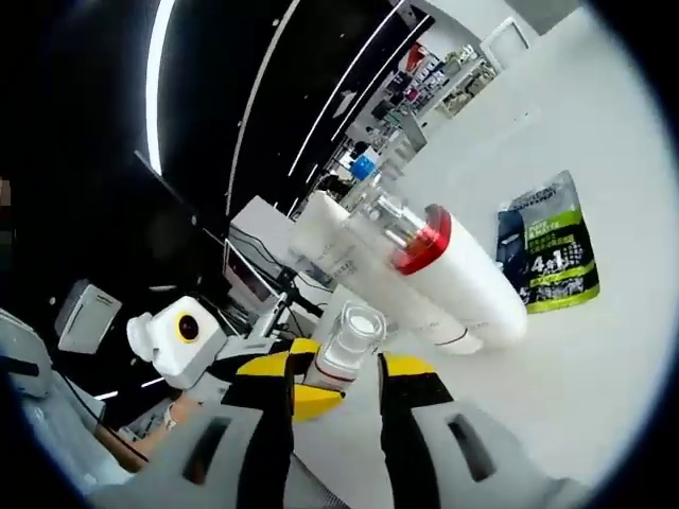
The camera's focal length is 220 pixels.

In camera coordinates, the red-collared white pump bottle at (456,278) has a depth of 0.1 m.
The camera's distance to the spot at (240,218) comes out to 4.2 m.
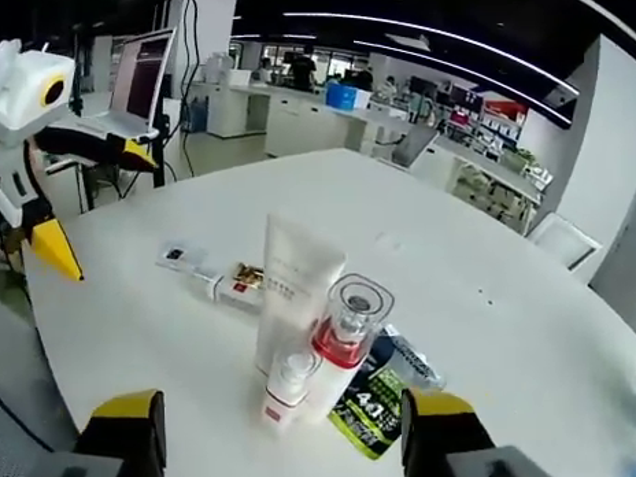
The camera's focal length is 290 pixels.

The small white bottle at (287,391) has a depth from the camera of 0.2 m.
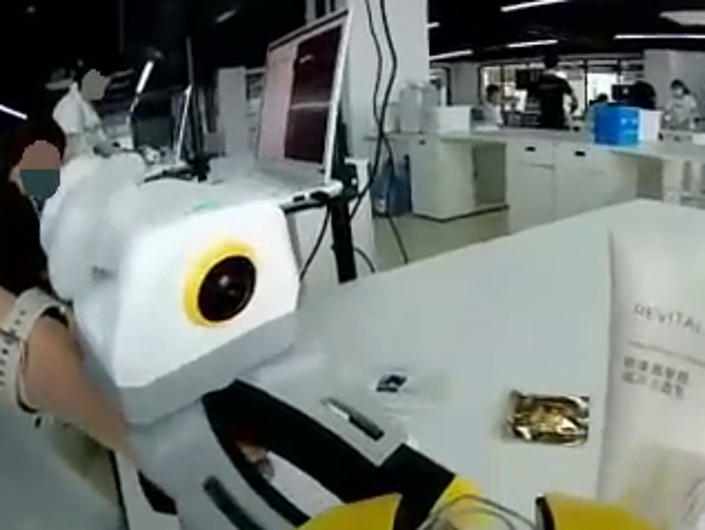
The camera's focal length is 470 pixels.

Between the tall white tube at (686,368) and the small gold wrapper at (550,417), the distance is 0.2 m.
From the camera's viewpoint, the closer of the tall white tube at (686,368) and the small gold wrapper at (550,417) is the tall white tube.
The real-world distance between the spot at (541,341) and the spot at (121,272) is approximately 0.4 m.
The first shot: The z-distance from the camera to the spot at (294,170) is 5.6 m.
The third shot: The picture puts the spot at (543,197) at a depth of 2.9 m.
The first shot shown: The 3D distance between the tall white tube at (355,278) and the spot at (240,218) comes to 4.6 m.
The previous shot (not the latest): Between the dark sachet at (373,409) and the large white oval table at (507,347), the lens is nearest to the dark sachet.
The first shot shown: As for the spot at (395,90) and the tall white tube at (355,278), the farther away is the spot at (395,90).
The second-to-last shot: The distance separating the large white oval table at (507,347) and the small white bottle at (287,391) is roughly 0.4 m.
